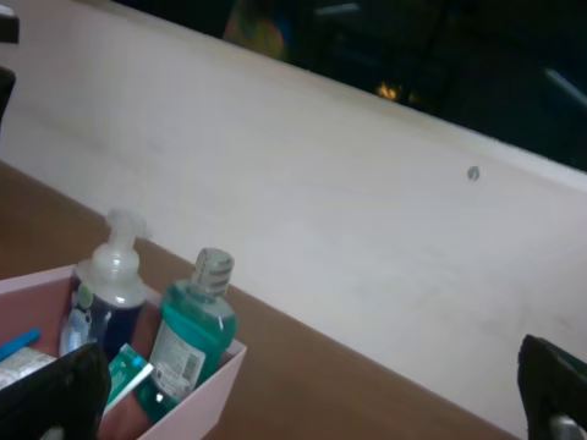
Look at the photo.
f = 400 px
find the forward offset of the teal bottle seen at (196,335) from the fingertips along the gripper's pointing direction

Something like 7.6 in.

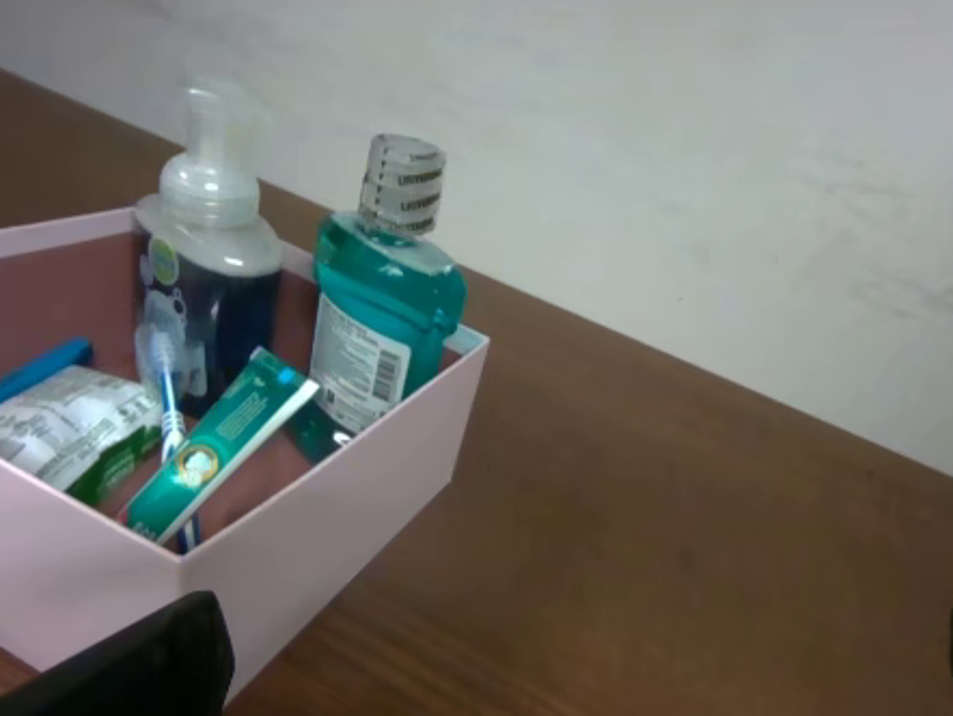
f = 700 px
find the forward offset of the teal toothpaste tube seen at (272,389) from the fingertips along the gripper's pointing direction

Something like 8.7 in.

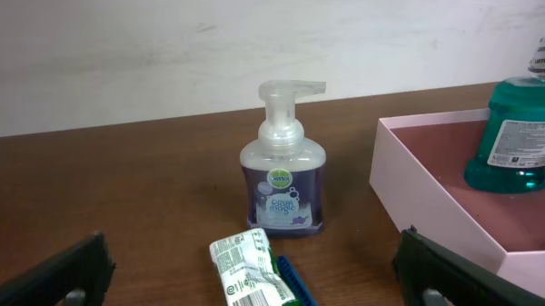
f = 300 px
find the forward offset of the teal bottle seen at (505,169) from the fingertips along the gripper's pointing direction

Something like 8.2 in.

